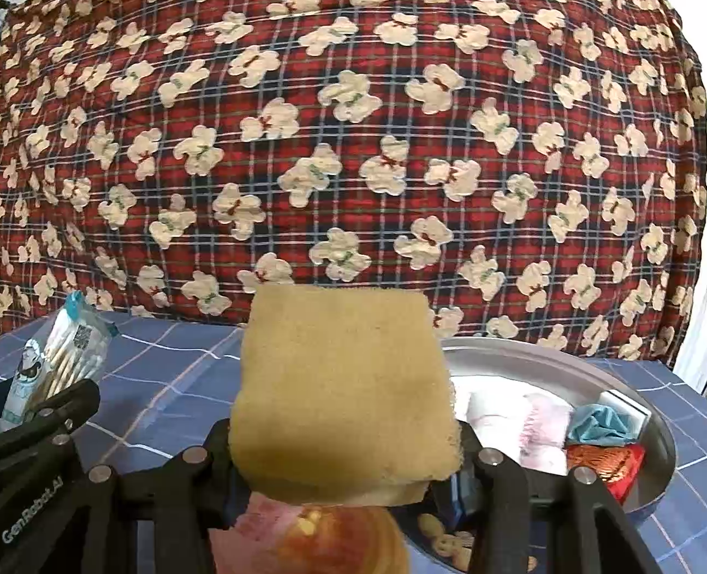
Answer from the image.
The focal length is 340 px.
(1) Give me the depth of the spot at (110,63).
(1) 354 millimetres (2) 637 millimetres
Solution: (1) 354 millimetres
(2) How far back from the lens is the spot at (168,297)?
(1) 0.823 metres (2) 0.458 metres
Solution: (2) 0.458 metres
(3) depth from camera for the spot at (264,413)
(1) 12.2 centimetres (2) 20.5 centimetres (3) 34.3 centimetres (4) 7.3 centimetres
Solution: (4) 7.3 centimetres
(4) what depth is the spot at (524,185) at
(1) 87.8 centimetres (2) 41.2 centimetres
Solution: (2) 41.2 centimetres
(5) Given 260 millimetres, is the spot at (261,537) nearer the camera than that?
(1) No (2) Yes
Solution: (2) Yes
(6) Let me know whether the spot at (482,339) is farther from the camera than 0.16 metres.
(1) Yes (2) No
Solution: (1) Yes
